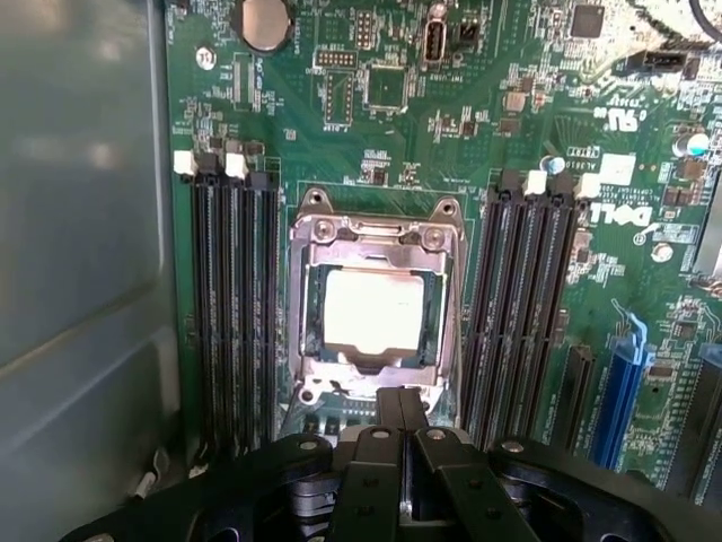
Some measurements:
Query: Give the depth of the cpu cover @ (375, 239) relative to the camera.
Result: 186 mm.
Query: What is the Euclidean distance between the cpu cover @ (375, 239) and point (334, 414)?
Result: 90 mm.
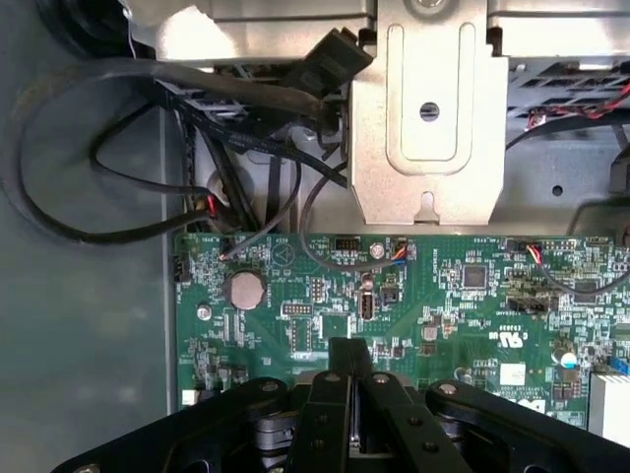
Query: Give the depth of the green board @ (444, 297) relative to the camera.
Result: 206 mm.
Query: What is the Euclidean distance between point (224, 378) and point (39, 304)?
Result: 119 mm.
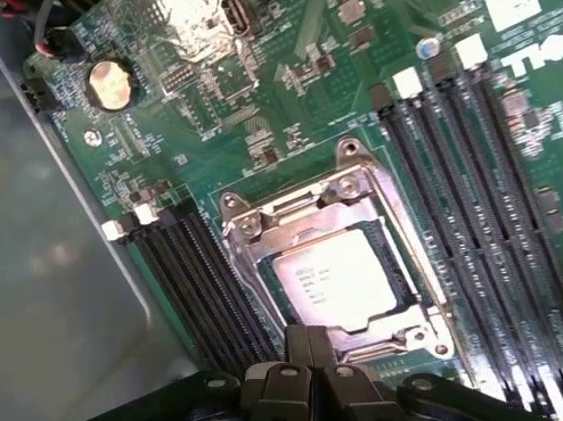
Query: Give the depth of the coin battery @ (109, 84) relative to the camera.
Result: 183 mm.
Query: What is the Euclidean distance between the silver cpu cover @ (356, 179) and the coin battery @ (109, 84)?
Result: 108 mm.
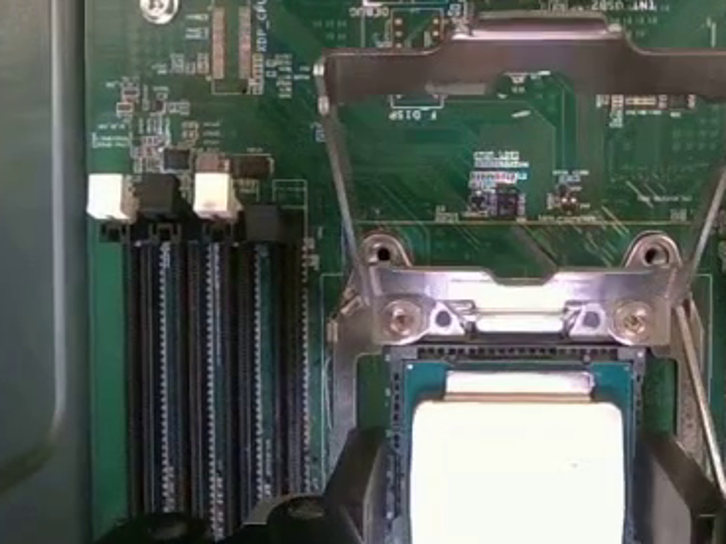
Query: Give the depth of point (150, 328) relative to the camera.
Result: 166 mm.
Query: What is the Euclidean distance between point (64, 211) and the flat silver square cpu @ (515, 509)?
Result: 109 mm.
